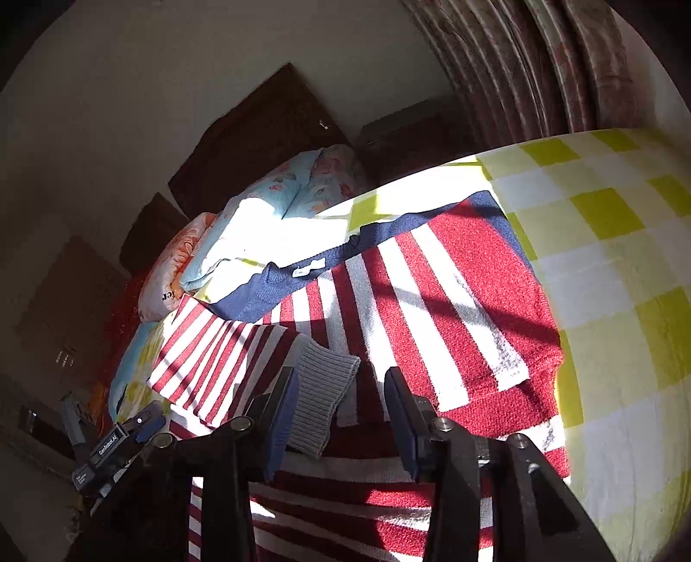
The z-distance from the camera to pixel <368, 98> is 47.1 in.
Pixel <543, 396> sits 3.7 in from the camera.
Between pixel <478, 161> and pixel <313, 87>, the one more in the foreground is pixel <478, 161>.
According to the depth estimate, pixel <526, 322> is 4.6 in from the camera.
